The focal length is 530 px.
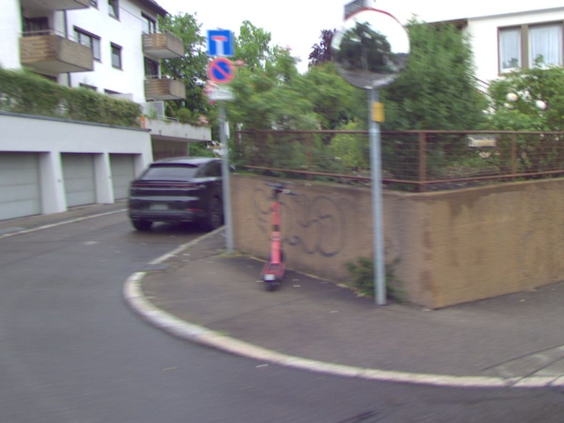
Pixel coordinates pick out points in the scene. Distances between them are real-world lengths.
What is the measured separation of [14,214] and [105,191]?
4.79 metres

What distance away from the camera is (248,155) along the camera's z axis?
29.7 feet

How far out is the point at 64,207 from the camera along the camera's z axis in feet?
59.3

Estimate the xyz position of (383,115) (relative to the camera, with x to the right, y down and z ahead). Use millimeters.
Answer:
(1256, -1143, 6379)

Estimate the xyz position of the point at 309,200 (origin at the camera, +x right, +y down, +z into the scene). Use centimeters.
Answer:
(39, -16, 736)

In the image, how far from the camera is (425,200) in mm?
5779

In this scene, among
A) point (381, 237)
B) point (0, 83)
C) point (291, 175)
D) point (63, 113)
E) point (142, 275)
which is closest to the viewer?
point (381, 237)

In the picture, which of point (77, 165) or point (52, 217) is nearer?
point (52, 217)

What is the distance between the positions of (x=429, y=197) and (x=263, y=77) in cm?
371

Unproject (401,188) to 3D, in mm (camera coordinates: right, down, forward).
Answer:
(1601, -304, 6952)

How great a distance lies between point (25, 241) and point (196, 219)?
355 cm

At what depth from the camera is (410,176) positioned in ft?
21.7

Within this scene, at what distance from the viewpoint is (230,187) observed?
8948 mm

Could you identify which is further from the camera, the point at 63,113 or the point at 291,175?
the point at 63,113

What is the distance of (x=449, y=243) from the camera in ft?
19.5

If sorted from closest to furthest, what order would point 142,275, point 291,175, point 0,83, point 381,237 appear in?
point 381,237, point 142,275, point 291,175, point 0,83

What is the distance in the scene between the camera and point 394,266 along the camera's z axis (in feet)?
20.3

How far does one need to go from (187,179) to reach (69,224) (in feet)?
15.4

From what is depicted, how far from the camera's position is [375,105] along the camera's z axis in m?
5.70

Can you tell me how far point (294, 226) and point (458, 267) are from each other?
251 cm

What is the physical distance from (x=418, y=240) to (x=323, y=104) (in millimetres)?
3207

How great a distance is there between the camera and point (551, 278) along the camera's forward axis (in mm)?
7501

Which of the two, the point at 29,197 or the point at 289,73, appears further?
the point at 29,197
